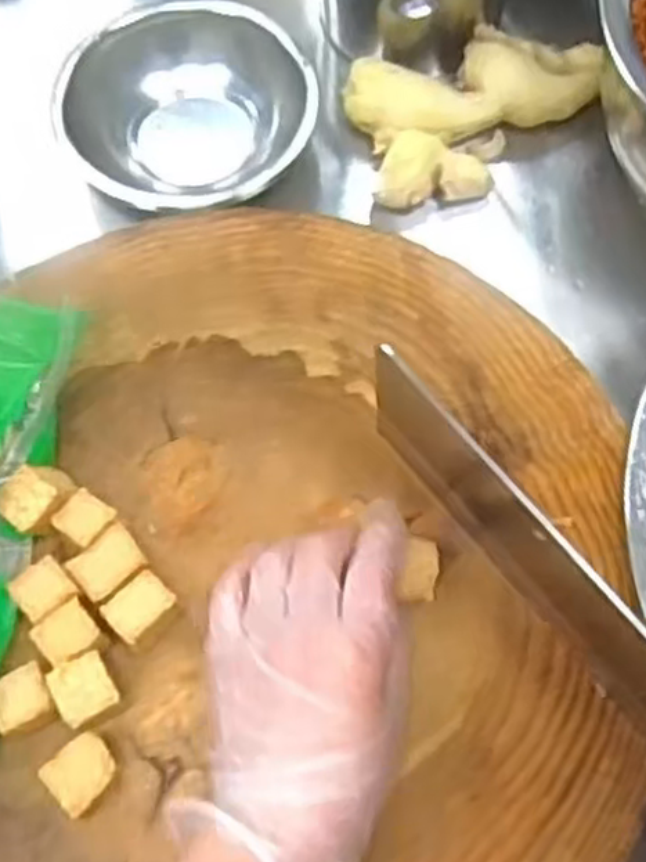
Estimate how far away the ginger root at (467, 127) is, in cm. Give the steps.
Edge pixels: (346, 119), (602, 51)
True size ≈ 18.2 cm
Size in pixels = sqrt((602 - 346)^2 + (119 - 51)^2) = 265 px
Focal length ≈ 990 px
Distance from the camera = focal length * true size / size in pixels = 990 * 18.2 / 265 = 68.0 cm
